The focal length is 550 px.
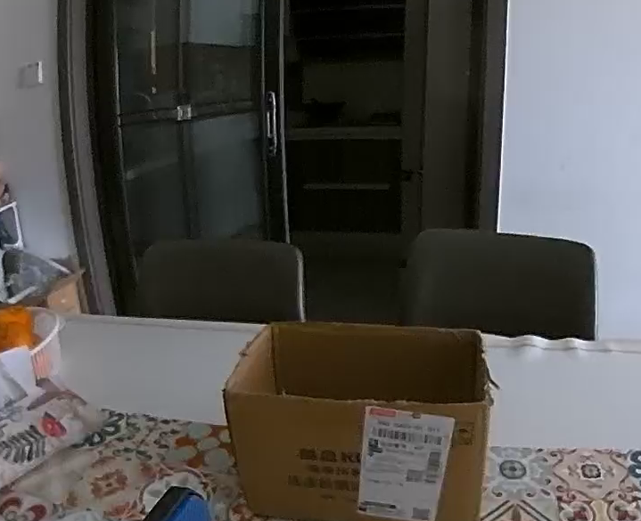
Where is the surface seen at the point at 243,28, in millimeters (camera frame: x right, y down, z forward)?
(-292, -797, 1775)

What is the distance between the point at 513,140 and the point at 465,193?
34.0cm

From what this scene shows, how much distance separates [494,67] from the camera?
1.494 metres

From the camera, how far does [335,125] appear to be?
11.987ft

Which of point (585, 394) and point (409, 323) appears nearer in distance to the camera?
point (585, 394)

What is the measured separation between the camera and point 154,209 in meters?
2.089

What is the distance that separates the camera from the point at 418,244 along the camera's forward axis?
1078mm

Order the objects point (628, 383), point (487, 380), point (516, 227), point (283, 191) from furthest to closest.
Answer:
point (283, 191)
point (516, 227)
point (628, 383)
point (487, 380)

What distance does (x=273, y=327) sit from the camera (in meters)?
0.608

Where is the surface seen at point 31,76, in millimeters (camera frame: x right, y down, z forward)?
(-1185, -756, 1906)

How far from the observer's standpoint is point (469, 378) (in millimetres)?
564

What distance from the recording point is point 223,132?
6.296 ft

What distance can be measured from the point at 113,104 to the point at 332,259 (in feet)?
6.175

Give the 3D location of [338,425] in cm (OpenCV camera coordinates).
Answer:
(1.3, 13.9, 45.4)

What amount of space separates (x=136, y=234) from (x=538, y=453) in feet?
6.207

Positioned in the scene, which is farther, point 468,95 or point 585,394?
point 468,95

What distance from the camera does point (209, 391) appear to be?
0.773 meters

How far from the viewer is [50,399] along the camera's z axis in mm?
658

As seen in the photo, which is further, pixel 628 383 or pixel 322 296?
pixel 322 296

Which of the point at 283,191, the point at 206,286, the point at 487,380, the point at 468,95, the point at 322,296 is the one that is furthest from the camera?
the point at 322,296

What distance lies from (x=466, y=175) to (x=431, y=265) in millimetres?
869

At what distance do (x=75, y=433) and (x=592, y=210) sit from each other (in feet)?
4.965

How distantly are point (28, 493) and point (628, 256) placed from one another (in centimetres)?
170.1
